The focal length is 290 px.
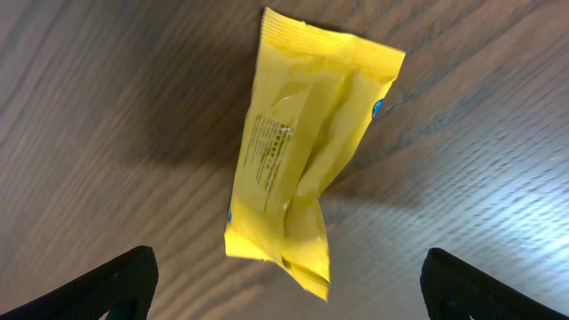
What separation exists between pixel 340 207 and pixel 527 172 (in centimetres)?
8.8

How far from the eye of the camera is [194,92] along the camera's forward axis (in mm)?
161

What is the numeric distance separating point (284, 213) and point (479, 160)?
0.314 ft

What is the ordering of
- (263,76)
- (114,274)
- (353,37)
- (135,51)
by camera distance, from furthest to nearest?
(135,51)
(263,76)
(353,37)
(114,274)

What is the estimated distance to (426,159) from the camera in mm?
141

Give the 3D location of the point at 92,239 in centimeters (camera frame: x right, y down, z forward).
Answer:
(-13.7, 5.6, 20.2)

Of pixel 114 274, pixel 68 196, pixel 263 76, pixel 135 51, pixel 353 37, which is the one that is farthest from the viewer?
pixel 68 196

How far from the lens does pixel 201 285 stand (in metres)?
0.188

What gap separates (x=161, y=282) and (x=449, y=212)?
0.183 m

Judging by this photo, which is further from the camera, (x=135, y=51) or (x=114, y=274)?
(x=135, y=51)

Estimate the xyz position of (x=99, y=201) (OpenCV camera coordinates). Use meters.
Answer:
(-0.127, 0.028, 0.193)

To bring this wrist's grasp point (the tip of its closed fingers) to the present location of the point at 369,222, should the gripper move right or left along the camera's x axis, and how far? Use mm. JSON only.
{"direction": "right", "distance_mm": 45}

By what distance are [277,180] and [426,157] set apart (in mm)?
74

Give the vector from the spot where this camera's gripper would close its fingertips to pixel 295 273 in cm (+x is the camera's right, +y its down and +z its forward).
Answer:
(0.5, 2.3, 4.9)

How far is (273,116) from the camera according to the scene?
0.135m

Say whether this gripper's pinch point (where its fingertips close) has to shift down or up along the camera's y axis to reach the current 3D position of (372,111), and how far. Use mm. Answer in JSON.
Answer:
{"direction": "up", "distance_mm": 54}

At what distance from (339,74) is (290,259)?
9.0 cm

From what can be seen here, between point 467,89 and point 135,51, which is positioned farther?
point 135,51

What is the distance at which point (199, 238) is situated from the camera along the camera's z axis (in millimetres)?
181

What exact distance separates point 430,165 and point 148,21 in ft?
0.552

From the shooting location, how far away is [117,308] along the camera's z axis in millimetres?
79

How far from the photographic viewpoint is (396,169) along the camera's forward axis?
145 millimetres

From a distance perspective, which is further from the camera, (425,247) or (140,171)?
(140,171)

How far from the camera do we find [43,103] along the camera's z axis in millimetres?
188

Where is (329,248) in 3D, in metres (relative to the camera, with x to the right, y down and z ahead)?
(0.024, 0.049, 0.162)

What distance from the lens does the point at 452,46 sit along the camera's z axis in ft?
0.423

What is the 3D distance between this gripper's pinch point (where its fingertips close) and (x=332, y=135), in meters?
0.058
